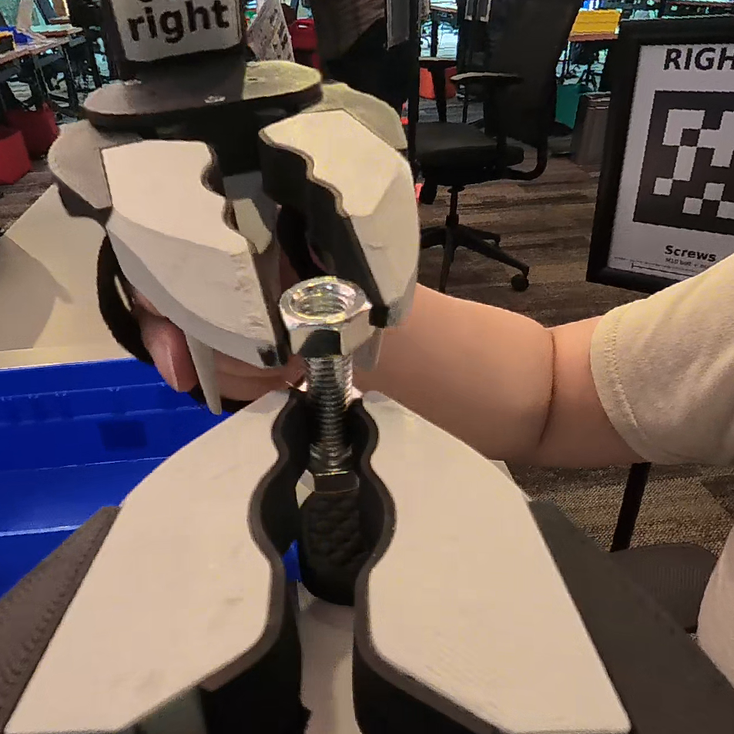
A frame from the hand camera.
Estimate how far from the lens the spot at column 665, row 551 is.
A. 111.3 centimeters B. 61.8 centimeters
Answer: B
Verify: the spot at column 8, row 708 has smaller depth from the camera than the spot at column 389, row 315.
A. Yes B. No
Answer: A
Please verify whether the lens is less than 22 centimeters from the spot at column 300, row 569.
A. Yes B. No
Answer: B
